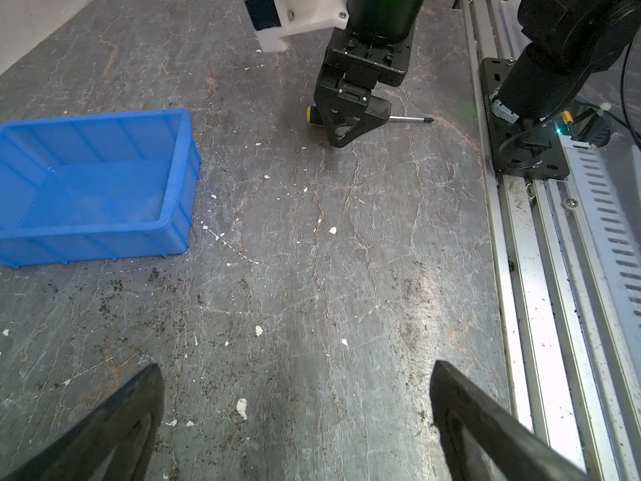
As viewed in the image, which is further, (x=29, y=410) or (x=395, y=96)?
(x=395, y=96)

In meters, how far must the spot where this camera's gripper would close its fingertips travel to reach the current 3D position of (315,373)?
0.131

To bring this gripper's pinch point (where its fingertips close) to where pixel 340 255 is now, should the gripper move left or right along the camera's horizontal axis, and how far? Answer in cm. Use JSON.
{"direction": "right", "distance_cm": 2.8}

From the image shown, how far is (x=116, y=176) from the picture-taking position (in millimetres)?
294

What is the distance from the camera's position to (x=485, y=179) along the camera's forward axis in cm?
31.8

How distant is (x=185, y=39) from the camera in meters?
0.443

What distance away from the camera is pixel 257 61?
415 millimetres

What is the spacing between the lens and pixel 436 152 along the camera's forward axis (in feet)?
1.093

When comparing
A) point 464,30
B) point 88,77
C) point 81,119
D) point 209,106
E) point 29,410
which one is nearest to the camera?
point 29,410

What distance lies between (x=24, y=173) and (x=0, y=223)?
61 mm

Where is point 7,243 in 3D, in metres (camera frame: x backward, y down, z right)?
(-0.204, 0.003, -0.265)

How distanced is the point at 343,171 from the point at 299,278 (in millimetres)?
133

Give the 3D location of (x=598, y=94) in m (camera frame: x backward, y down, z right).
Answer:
(-0.382, -0.180, 0.364)

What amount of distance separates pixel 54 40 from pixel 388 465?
0.770 metres

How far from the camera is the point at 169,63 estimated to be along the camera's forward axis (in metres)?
0.410

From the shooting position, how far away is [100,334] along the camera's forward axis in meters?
0.220

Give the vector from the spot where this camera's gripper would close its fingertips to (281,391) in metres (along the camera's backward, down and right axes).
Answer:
(-0.114, 0.061, -0.022)

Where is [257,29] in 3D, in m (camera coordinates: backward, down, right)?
(-0.232, -0.178, -0.058)

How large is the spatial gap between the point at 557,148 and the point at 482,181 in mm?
96

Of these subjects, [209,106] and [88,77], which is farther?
[88,77]

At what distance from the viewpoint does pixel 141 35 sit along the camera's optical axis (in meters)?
0.451

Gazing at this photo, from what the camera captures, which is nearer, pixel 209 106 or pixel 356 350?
pixel 356 350

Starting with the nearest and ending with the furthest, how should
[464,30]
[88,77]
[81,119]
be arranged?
[81,119]
[88,77]
[464,30]

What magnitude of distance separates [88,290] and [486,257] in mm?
378

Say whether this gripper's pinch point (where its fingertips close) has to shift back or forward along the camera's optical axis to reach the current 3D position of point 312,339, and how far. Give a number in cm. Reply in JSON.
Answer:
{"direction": "forward", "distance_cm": 13.3}

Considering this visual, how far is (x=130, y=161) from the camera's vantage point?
299mm

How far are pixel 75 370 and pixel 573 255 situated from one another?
449mm
